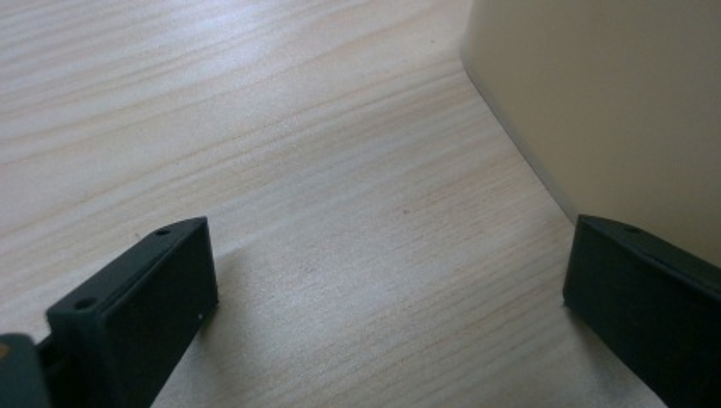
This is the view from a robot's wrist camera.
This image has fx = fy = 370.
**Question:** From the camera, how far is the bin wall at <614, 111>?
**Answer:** 8.4 centimeters

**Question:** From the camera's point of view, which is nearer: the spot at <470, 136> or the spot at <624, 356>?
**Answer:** the spot at <624, 356>

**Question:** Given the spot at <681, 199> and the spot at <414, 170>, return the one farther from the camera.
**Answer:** the spot at <414, 170>

